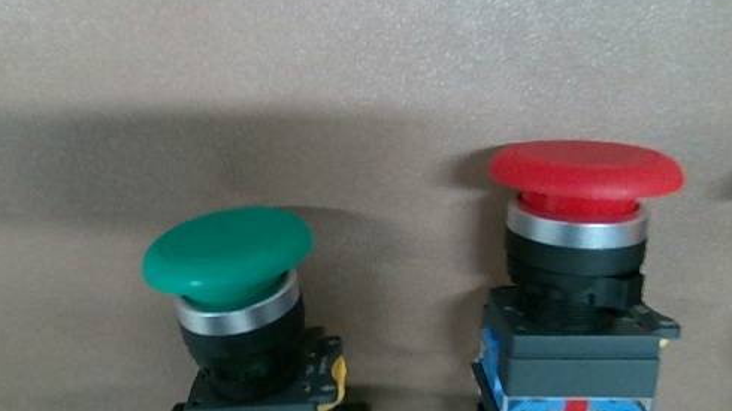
Question: In a horizontally flipped, selfie-style version of this photo, is the green button at column 226, row 259 on the left or right?
Answer: right

Question: Suppose something hits the green button at column 226, row 259 on the side opposite the red-capped button at column 571, row 180. Does the green button at column 226, row 259 move left or right in the image?
Answer: right

Question: To reach the red-capped button at column 571, row 180 from the image centre, should the gripper move away from or towards the image's left edge?
Answer: away from

